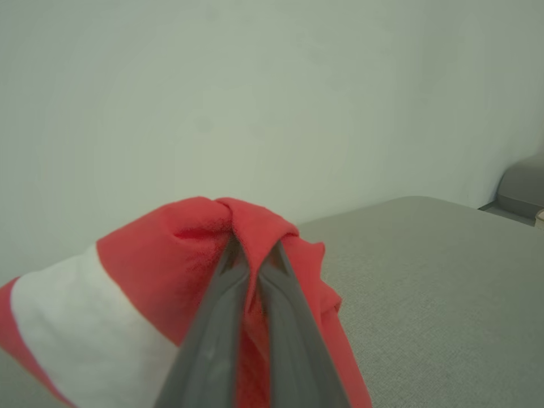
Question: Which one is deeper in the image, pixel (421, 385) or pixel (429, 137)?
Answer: Pixel (429, 137).

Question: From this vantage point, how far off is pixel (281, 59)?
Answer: 46.8cm.

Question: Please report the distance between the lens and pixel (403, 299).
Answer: 32.7cm.

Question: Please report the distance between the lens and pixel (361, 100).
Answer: 58.4cm.

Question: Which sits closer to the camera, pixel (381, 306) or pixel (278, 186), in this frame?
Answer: Pixel (381, 306).

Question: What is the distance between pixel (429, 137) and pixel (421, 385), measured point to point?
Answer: 70.3cm.

